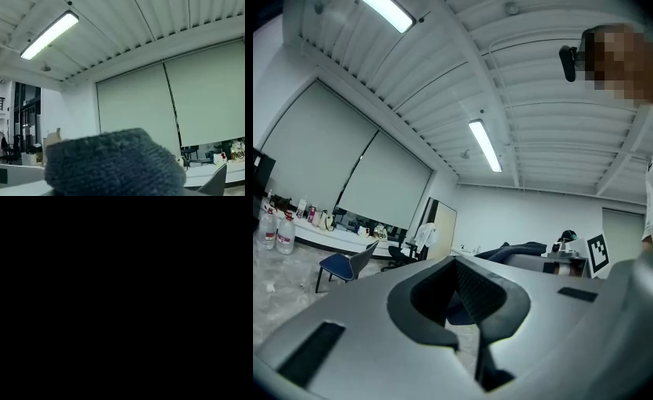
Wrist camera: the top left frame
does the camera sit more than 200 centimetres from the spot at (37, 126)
Yes
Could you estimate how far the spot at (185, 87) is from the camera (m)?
2.495 metres
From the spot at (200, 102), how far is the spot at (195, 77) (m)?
0.497 metres
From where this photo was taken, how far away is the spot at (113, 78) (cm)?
326.7 centimetres
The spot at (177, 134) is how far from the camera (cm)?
242.6 centimetres
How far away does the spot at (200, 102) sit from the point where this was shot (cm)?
232.8 centimetres
